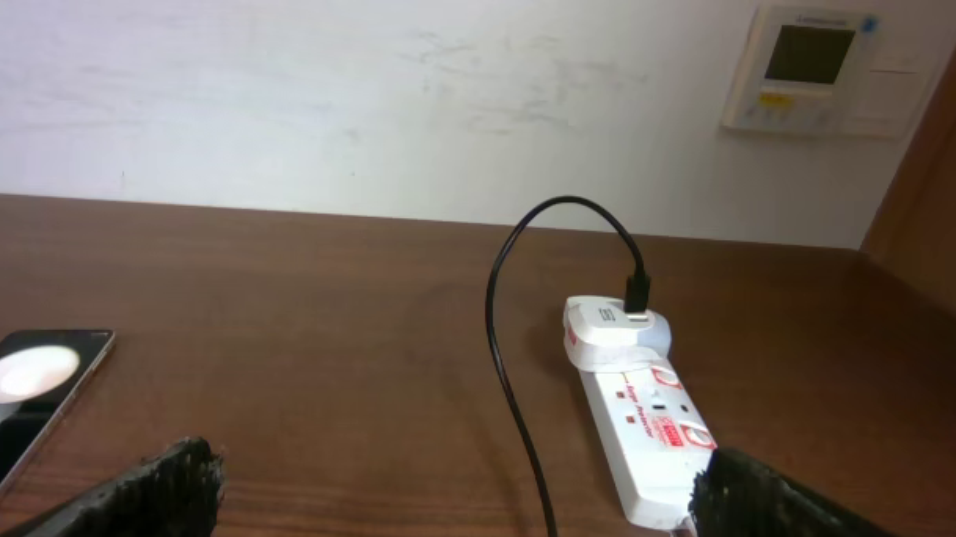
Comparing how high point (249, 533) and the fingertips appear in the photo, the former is lower.
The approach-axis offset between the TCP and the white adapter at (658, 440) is 163 mm.
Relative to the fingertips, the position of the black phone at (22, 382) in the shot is higher.
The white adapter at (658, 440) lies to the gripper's right.
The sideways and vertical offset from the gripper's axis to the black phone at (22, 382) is 284 mm to the left and 122 mm down.
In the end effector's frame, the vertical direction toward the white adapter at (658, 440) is down.
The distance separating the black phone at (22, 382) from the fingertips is 364 mm.
